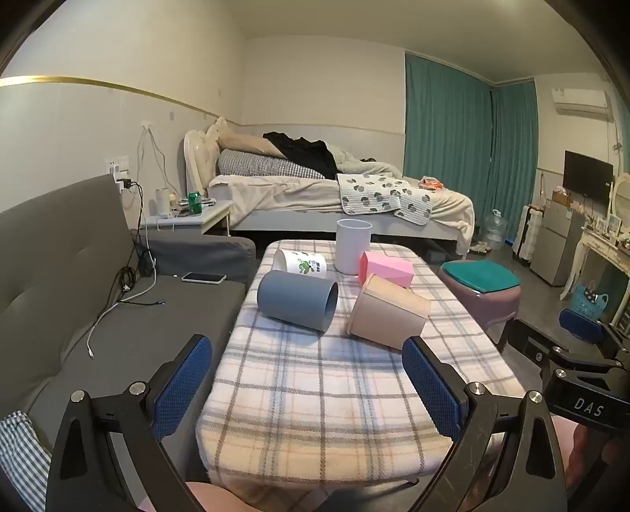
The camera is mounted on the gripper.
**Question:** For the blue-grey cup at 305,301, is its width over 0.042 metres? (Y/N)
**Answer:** Y

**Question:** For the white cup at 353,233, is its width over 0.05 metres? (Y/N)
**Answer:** Y

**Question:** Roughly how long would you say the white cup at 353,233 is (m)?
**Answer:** 0.119

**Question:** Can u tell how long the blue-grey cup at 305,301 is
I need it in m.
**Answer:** 0.118

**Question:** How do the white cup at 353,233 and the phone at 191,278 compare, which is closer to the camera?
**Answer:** white cup

